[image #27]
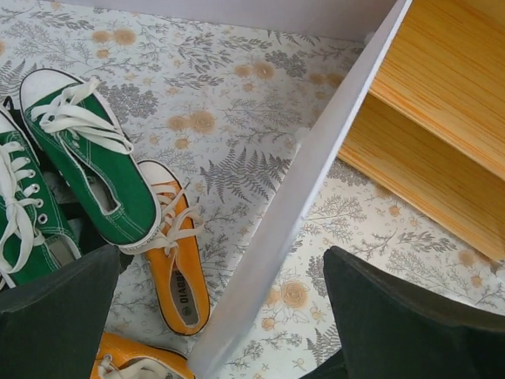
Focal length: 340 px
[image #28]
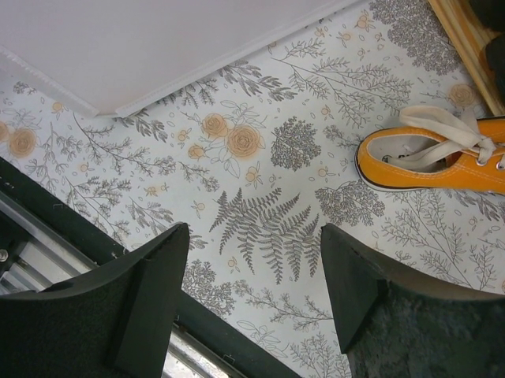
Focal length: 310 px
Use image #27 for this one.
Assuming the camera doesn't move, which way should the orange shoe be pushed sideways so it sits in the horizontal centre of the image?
Right
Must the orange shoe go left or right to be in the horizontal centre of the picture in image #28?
Left
